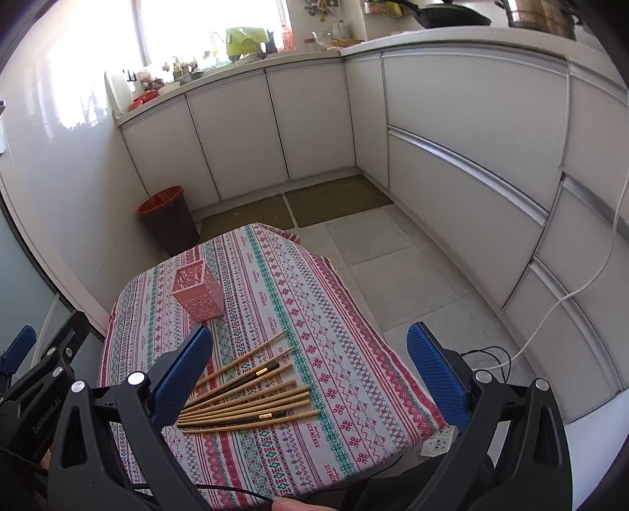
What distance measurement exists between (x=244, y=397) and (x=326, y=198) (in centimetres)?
109.9

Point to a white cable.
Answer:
(570,295)

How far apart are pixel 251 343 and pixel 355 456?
263mm

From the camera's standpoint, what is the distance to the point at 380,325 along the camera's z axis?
68.3 centimetres

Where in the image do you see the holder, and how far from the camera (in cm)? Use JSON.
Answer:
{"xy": [197, 293], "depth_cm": 41.4}

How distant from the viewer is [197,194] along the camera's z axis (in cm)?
121.5

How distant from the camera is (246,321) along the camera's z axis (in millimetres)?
452

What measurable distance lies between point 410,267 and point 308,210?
23.59 inches

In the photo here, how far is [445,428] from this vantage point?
397 mm

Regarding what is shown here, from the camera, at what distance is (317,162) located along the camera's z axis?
4.219 ft

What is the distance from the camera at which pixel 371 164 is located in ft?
3.784

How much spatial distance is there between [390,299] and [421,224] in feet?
1.270

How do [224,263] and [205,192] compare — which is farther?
[205,192]

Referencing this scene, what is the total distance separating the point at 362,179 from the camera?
135.8 cm

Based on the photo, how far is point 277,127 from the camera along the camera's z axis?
1098 mm

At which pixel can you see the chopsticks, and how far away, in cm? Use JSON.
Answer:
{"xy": [248, 397], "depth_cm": 33.3}

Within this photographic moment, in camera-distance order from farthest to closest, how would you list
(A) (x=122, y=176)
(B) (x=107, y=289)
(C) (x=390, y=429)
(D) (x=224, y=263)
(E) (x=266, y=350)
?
(A) (x=122, y=176), (B) (x=107, y=289), (D) (x=224, y=263), (E) (x=266, y=350), (C) (x=390, y=429)

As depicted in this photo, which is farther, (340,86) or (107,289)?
(340,86)

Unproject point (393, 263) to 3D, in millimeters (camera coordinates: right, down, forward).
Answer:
(303, 12, 853)

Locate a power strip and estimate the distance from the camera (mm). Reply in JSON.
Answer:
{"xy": [438, 444], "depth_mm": 373}

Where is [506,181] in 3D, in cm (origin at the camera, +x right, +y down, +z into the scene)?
(45.9, -18.5, 40.5)
